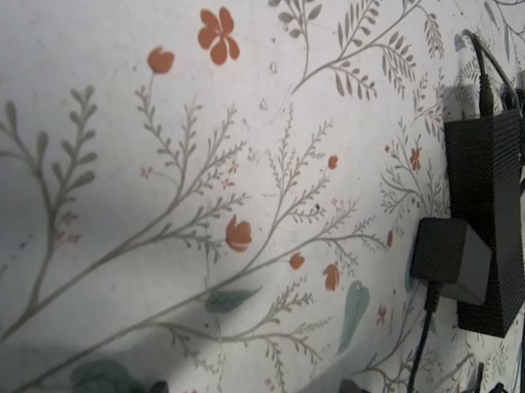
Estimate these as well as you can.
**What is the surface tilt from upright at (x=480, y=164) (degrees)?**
~2 degrees

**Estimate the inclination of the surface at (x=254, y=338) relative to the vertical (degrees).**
~90 degrees

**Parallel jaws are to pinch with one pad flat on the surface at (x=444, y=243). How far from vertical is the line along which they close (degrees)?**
~89 degrees

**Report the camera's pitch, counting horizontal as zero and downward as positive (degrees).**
~48 degrees

